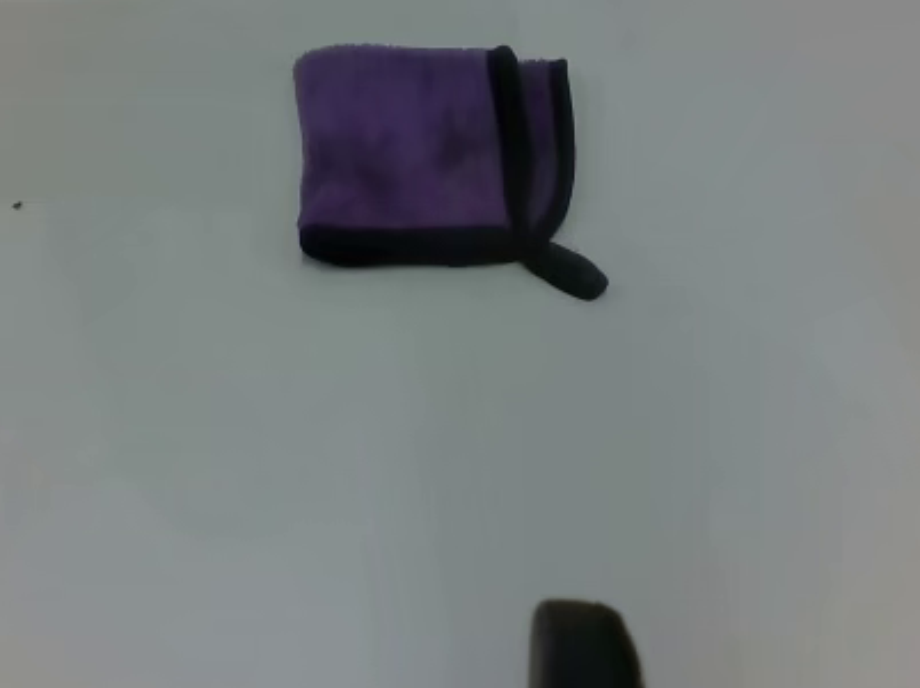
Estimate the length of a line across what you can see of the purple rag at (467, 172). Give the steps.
Real span ~ 11.4 cm
Endpoints: (305, 169), (573, 174)
Span in the image = sqrt((573 - 305)**2 + (174 - 169)**2) = 268 px
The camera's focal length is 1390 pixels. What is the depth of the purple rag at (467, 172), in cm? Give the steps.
Depth = focal length * real span / span in the image = 1390 * 11.4 / 268 = 59.1 cm
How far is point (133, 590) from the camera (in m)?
0.500
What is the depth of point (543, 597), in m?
0.497
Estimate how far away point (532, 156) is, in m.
0.595
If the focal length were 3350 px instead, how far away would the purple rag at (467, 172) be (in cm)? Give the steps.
Depth = focal length * real span / span in the image = 3350 * 11.4 / 268 = 142.5 cm
